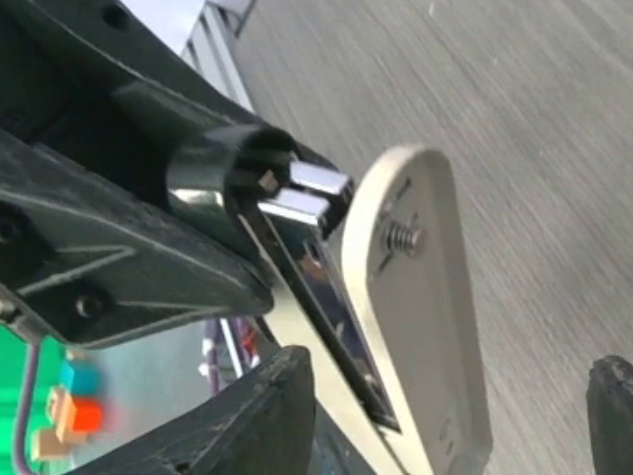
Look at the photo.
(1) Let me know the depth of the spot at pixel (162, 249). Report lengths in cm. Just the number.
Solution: 18.6
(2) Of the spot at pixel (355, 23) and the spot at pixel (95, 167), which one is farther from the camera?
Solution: spot at pixel (355, 23)
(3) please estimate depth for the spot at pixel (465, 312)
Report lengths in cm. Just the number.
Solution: 19.7
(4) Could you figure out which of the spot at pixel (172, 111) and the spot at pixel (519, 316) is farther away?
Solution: spot at pixel (519, 316)
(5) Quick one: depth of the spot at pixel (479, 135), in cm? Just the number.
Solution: 40.1
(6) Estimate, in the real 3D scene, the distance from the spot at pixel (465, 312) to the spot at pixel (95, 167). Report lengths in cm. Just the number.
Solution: 11.7
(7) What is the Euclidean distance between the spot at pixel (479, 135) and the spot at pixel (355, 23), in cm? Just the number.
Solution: 16.8
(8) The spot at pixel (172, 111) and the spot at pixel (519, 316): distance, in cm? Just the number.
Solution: 20.8
